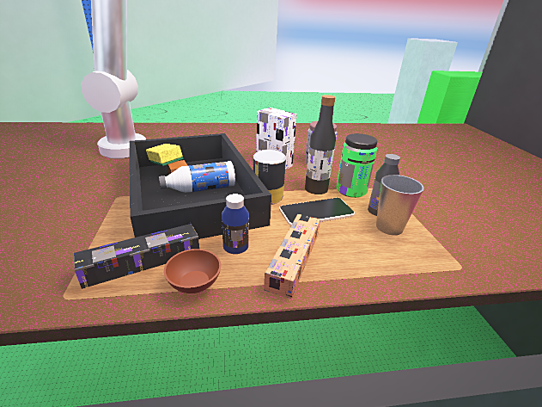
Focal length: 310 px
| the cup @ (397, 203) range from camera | 0.605 m. |
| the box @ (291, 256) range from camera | 0.521 m. |
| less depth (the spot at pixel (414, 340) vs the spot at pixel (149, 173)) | The spot at pixel (149, 173). |
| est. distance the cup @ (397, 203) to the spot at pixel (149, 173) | 0.620 m. |
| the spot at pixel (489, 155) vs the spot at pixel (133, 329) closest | The spot at pixel (133, 329). |
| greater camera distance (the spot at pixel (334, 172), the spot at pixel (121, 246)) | The spot at pixel (334, 172). |
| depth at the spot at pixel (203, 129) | 1.174 m. |
